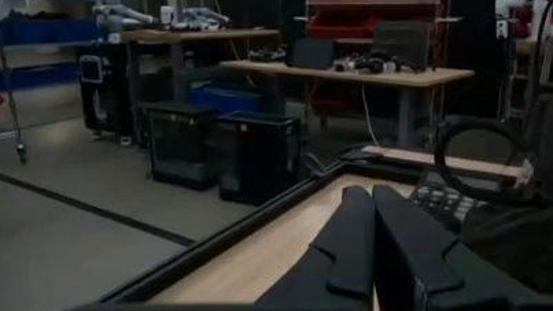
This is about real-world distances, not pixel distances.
A straight line from the spot at [413, 228] to the spot at [4, 269] would be 2537 mm long.
The spot at [265, 188] has a depth from the camera of 2745 mm.
Between the spot at [4, 269] and the spot at [413, 228], the one lying at greater depth is the spot at [4, 269].
